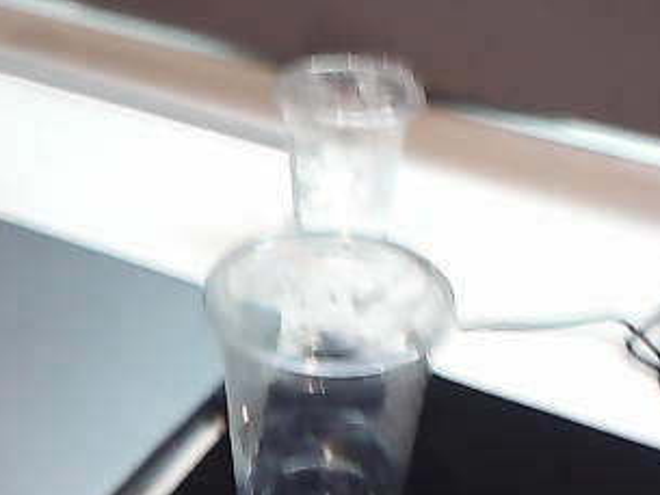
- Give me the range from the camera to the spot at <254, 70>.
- roughly 0.915 metres
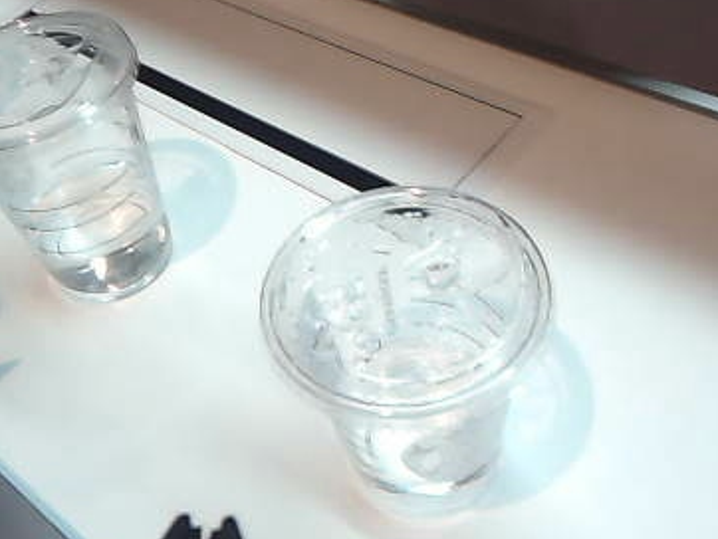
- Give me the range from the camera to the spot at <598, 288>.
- roughly 0.423 metres
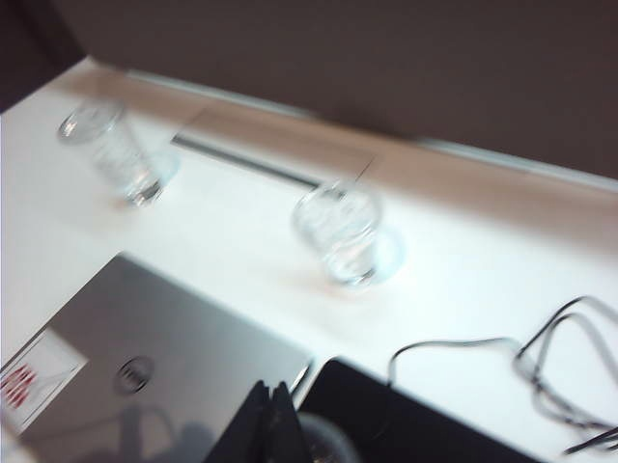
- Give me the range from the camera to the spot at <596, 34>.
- roughly 0.394 metres
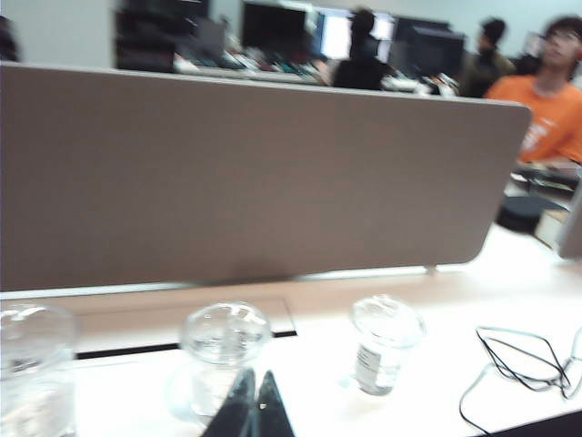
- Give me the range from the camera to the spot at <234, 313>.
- roughly 0.470 metres
